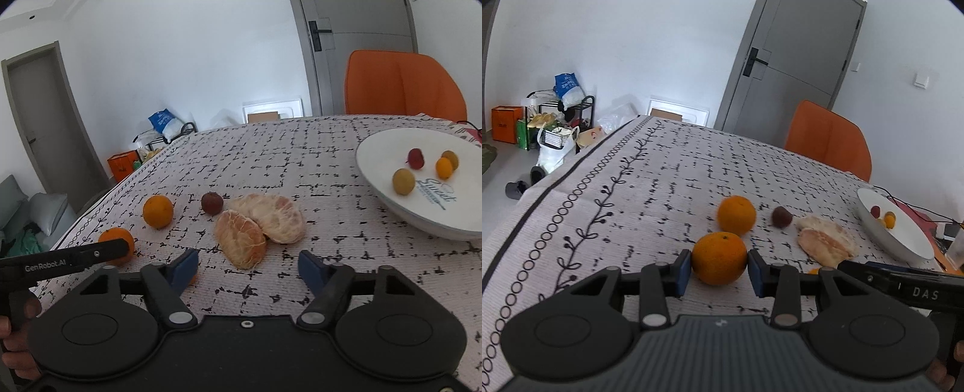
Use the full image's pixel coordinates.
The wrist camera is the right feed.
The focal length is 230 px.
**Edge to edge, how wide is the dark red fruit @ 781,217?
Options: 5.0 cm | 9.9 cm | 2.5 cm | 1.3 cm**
2.5 cm

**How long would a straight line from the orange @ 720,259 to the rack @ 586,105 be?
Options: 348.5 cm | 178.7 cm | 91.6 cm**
178.7 cm

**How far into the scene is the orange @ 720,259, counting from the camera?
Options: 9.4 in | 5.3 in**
5.3 in

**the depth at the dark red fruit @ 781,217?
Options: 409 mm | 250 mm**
250 mm

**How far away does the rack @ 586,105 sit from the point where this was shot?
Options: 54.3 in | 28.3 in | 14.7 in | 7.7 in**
54.3 in

